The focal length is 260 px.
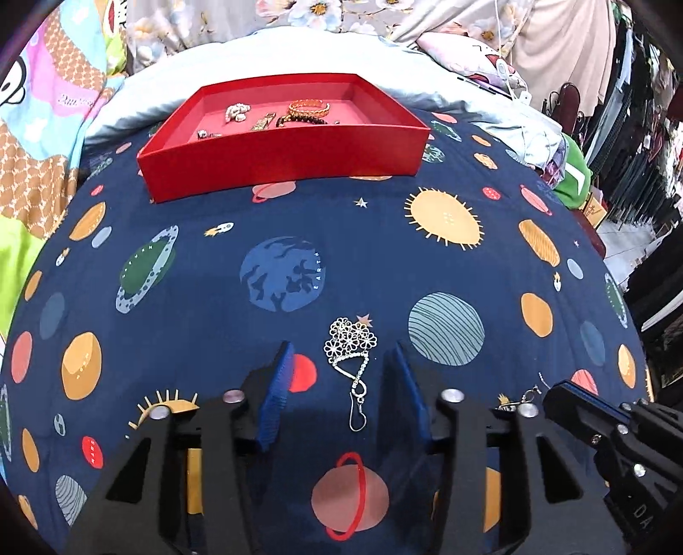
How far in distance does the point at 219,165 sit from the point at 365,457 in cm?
21.0

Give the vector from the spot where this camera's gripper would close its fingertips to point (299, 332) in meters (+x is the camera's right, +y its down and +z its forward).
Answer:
(-0.021, -0.006, 0.002)

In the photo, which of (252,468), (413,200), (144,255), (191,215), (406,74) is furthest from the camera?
(406,74)

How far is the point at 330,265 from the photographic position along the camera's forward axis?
0.519ft

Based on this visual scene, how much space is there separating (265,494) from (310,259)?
13.2cm

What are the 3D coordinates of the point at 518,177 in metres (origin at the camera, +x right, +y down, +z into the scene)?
(0.236, -0.133, 0.275)

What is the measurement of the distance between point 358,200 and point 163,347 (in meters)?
0.166

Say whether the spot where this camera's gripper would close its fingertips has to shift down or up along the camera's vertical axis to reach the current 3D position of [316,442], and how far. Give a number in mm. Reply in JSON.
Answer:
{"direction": "down", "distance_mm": 40}

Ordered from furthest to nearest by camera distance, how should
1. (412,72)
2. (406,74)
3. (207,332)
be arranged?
(412,72) > (406,74) > (207,332)

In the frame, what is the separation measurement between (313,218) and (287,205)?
0.024 metres

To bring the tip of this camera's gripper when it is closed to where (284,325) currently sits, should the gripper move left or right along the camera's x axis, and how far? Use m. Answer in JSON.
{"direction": "left", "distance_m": 0.029}

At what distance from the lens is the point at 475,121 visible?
0.422 metres

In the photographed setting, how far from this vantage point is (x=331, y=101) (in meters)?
0.338

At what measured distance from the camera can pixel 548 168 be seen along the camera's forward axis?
58.9 centimetres

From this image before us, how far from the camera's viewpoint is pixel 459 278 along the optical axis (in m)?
0.162

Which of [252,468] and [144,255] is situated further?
[144,255]

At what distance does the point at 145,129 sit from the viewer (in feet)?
0.970

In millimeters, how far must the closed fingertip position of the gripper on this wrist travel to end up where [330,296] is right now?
29

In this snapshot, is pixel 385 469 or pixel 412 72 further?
pixel 412 72

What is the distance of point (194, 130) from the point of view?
266mm

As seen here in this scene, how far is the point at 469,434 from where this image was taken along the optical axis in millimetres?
57

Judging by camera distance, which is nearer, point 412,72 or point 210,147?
point 210,147

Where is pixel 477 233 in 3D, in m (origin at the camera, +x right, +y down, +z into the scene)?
(0.109, -0.035, 0.190)

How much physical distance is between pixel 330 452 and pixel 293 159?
194 millimetres

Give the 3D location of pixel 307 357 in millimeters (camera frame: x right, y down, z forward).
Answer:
(-17, 40, 125)

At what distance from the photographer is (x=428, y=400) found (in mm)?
77

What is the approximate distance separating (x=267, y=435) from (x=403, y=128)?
21.4 cm
